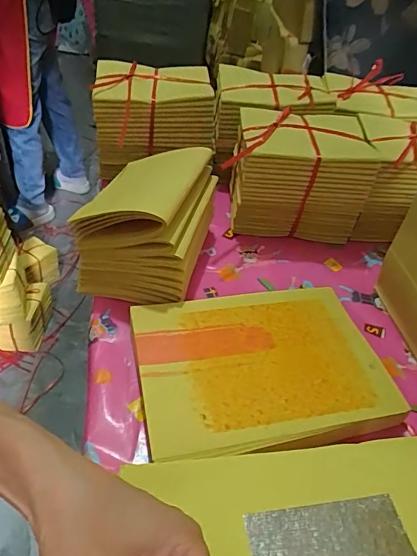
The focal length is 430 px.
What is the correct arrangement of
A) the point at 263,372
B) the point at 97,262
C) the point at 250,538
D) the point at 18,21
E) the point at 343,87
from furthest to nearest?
the point at 18,21
the point at 343,87
the point at 97,262
the point at 263,372
the point at 250,538

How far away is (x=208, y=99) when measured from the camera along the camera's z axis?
558 mm

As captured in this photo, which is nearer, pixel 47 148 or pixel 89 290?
pixel 89 290

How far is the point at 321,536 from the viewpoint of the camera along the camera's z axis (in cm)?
27.7

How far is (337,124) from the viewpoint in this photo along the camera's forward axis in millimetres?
521

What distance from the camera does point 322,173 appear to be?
513mm

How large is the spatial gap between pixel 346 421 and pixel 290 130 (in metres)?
0.342

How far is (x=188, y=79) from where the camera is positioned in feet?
1.968

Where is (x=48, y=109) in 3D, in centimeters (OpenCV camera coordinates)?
(-63.3, -66.4, 169.6)

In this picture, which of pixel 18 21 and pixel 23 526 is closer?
pixel 23 526

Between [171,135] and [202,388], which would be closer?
[202,388]

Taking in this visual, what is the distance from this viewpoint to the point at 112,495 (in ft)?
0.723

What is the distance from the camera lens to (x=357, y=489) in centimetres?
30.1

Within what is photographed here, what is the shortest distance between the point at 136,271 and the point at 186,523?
10.60 inches

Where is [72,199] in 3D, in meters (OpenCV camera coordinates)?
(-0.571, -0.330, 1.801)

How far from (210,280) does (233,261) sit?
0.136 feet

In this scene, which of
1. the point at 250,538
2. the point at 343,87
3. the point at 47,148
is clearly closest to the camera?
the point at 250,538

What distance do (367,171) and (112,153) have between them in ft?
1.119

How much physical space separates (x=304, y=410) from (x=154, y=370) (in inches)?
5.44

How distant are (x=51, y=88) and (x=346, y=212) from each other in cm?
145.1

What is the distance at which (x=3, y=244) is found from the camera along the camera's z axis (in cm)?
113.8

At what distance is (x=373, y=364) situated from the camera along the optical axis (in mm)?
421

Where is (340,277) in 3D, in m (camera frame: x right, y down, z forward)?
(0.168, 0.000, 0.546)
